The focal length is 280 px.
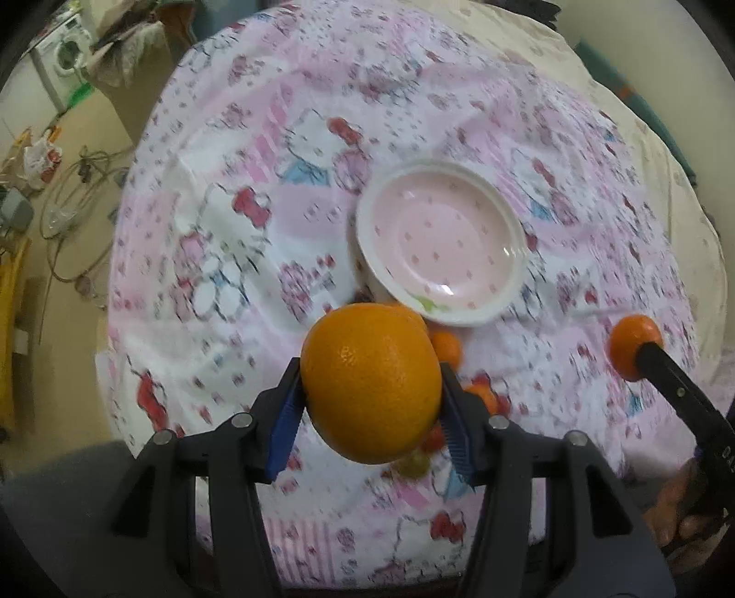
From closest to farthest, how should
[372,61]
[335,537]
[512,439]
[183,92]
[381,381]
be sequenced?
[512,439] → [381,381] → [335,537] → [183,92] → [372,61]

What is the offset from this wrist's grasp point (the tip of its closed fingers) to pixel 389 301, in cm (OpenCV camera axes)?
(2.0, -2.9, 14.7)

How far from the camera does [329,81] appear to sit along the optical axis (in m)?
0.311

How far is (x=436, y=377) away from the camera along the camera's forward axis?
0.097 meters

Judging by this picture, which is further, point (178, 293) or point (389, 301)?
point (389, 301)

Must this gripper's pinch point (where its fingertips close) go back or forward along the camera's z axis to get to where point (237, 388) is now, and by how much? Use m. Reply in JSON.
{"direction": "forward", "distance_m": 0.075}

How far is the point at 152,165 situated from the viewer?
0.791ft

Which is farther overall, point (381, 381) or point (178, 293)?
point (178, 293)

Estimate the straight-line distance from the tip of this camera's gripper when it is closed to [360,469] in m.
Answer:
0.142

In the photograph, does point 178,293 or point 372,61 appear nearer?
point 178,293

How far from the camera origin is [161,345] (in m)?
0.207

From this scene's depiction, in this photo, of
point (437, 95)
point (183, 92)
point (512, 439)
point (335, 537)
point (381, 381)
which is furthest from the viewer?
point (437, 95)

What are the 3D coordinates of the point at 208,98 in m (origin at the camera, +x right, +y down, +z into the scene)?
(-0.213, -0.261, 0.262)

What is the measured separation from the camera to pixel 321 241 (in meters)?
0.267

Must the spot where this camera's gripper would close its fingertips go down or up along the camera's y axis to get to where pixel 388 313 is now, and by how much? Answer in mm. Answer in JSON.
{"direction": "up", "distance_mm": 28}

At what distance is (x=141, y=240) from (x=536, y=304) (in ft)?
1.546

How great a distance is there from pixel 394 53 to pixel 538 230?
0.377 m

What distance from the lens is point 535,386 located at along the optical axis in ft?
0.867

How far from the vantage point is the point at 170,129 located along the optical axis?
0.243 metres

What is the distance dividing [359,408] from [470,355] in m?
0.216

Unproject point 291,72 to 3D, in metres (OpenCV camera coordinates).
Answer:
(-0.105, -0.302, 0.287)

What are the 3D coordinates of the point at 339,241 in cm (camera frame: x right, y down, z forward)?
(-2.9, -5.3, 27.3)

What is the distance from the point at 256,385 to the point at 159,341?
0.353ft

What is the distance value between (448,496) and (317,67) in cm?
53.6

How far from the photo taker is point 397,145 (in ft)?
1.030

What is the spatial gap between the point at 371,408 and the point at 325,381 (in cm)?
1.8

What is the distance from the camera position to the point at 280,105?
0.964ft
